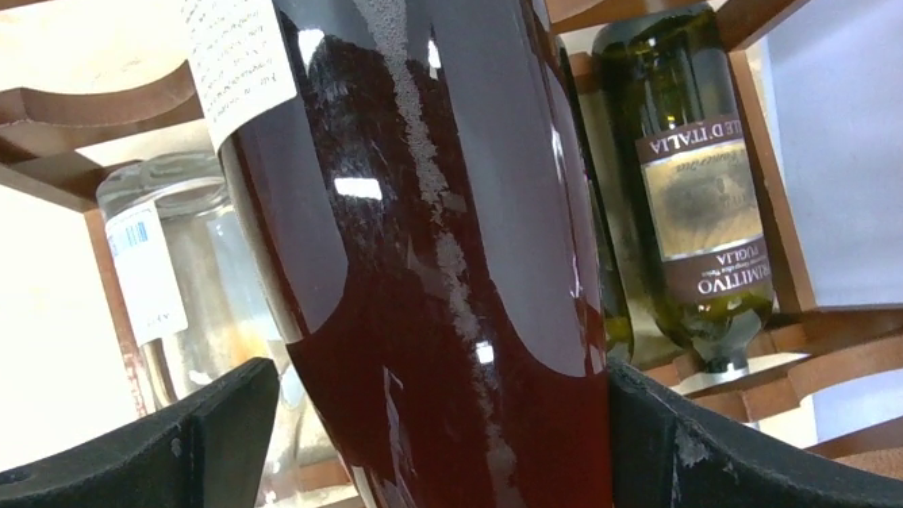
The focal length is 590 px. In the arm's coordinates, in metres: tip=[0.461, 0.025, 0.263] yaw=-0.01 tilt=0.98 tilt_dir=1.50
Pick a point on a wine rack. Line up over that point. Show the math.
Wine rack: pixel (8, 135)
Spot straight below the gripper: (433, 368)
Error right in the image: about -0.168 m
Error up in the image: about 0.094 m
Image right, in the arm's axes = (cos(yaw), sin(yaw)) = (cos(-0.01), sin(-0.01)) = (1.000, -0.010)
Image up, in the arm's axes = (-sin(yaw), cos(yaw)) = (0.010, 1.000)
Move = error right * image right + error up * image up = -0.168 * (1.000, -0.010) + 0.094 * (0.010, 1.000) = (-0.167, 0.096) m
Goal = tip + move = (0.461, 0.025) + (-0.167, 0.096) = (0.294, 0.121) m
Length of the move = sqrt((-0.167)^2 + 0.096^2) = 0.193 m
Lined up to begin with (within 0.02 m)? 0.193 >= 0.02, so no
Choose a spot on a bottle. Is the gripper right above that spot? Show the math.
Bottle: pixel (657, 52)
Spot straight below the gripper: (433, 368)
Error right in the image: about 0.144 m
Error up in the image: about 0.179 m
Image right, in the arm's axes = (cos(yaw), sin(yaw)) = (cos(-0.01), sin(-0.01)) = (1.000, -0.010)
Image up, in the arm's axes = (-sin(yaw), cos(yaw)) = (0.010, 1.000)
Move = error right * image right + error up * image up = 0.144 * (1.000, -0.010) + 0.179 * (0.010, 1.000) = (0.146, 0.178) m
Goal = tip + move = (0.461, 0.025) + (0.146, 0.178) = (0.607, 0.203) m
Length of the move = sqrt(0.146^2 + 0.178^2) = 0.230 m
Lined up (within 0.02 m)? 0.230 >= 0.02, so no
